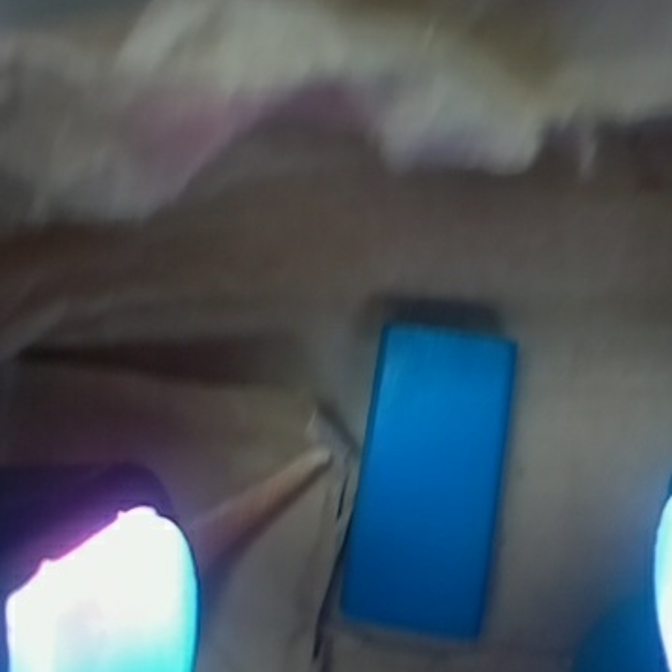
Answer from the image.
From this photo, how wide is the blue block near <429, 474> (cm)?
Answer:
Maybe 3.0cm.
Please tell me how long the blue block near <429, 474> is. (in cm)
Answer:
Roughly 6.6cm.
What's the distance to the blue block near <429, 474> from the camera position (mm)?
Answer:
Roughly 132mm from the viewpoint.
